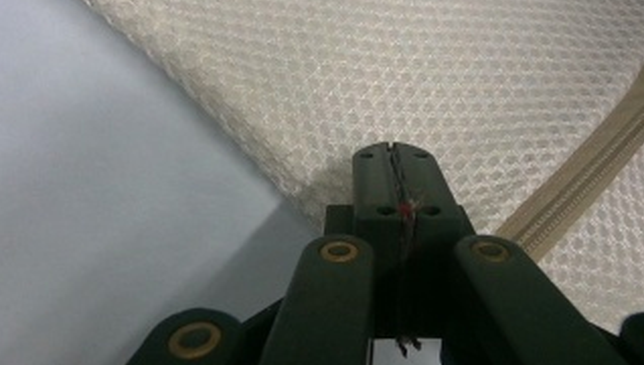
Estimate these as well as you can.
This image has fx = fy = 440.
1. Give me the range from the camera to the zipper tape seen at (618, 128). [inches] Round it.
Close to 5 inches.
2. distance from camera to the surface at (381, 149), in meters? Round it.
0.10 meters from the camera.
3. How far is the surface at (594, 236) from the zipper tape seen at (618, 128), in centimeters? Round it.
~4 centimeters
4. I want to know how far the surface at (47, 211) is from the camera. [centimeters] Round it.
Approximately 10 centimeters.
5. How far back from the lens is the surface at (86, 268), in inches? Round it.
Its depth is about 4 inches.
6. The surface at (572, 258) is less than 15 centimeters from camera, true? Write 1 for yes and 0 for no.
1
